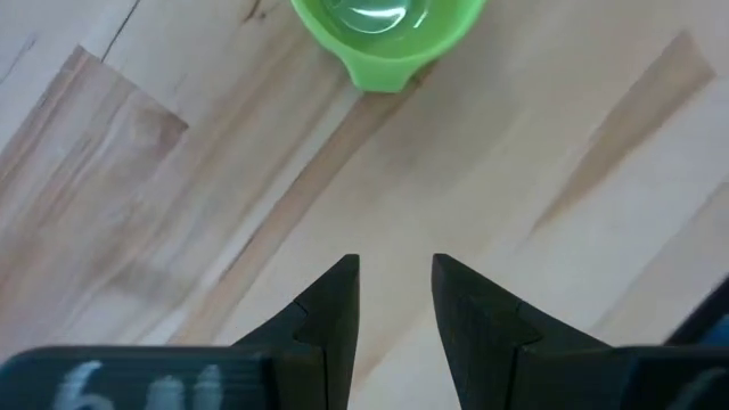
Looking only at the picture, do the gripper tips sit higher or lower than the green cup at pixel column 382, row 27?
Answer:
lower
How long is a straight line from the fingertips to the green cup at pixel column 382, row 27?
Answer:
94 millimeters
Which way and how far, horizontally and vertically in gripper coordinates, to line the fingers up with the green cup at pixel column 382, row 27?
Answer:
left: 4 millimeters, up: 72 millimeters
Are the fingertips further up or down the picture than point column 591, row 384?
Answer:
up
